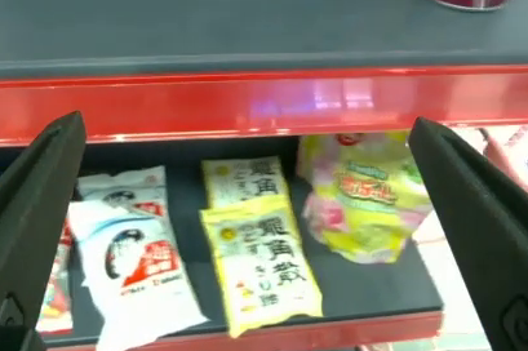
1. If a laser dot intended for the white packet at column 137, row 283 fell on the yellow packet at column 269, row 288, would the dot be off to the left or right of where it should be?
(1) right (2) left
(1)
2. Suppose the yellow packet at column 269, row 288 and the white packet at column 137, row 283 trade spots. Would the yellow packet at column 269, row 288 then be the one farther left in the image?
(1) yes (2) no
(1)
